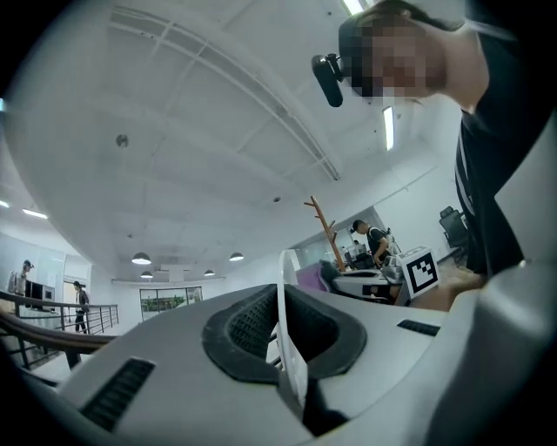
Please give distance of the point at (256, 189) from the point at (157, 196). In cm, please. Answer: 270.8 cm.
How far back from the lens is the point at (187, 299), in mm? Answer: 5533 mm.
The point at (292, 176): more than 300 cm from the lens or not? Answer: Yes.
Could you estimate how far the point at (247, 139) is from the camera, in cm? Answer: 230.8 cm.
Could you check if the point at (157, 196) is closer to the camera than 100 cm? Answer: No.
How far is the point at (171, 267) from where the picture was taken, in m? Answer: 4.697 m.
